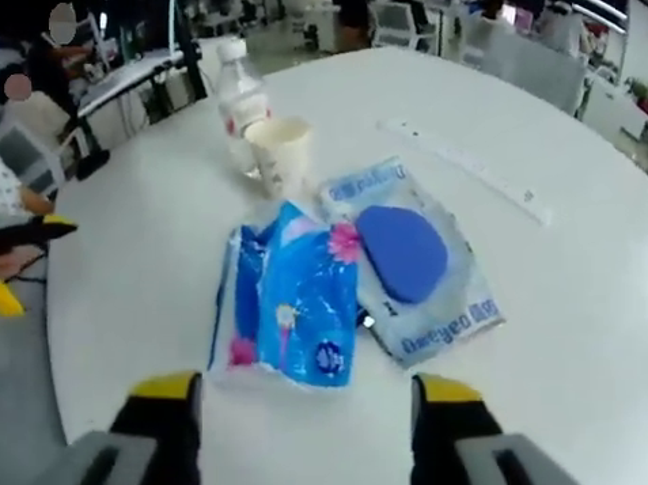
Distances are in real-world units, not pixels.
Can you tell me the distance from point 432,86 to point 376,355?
0.622m

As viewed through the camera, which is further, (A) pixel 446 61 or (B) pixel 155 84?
(B) pixel 155 84

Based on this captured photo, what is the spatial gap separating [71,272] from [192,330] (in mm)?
245

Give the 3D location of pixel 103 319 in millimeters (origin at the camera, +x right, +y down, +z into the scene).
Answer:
(-237, 83, 232)

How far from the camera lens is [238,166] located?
1.200 ft

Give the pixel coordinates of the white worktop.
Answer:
[616,330]

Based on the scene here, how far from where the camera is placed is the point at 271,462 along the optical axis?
153 millimetres

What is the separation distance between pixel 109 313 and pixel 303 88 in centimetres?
57.4

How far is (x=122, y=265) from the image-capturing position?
11.06 inches

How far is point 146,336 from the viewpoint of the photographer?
0.726 feet

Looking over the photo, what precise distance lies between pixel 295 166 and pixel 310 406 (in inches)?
8.84

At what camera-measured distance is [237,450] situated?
159 mm

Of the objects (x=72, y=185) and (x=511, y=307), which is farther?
(x=72, y=185)

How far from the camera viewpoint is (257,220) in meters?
0.308

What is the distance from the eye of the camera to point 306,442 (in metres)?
0.164

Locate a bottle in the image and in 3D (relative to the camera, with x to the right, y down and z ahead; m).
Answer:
(239,97), at (-0.089, -0.160, 0.273)

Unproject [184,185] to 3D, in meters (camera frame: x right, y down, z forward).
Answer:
(-0.199, -0.084, 0.369)

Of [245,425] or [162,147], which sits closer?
[245,425]

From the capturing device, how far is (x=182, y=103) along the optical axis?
2.019 meters
